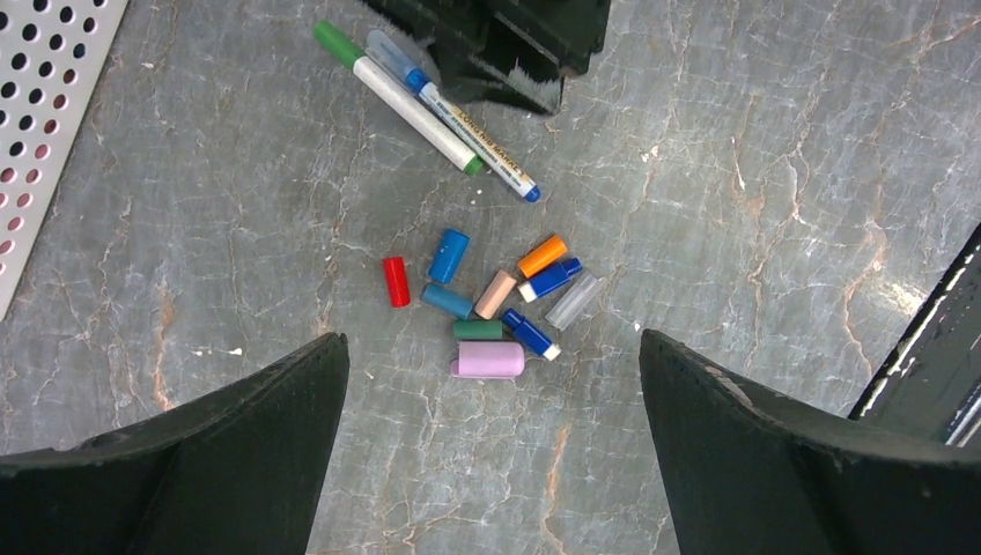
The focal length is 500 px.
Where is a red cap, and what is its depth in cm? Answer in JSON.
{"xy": [393, 265], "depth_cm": 30.3}
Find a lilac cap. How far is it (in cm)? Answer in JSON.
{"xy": [492, 359], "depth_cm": 30.1}
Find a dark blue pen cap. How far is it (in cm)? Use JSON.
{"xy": [455, 242], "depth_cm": 29.9}
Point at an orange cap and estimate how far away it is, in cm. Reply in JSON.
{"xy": [550, 249], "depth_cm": 30.5}
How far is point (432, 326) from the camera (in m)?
0.32
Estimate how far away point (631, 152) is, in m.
0.31
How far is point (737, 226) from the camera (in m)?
0.32
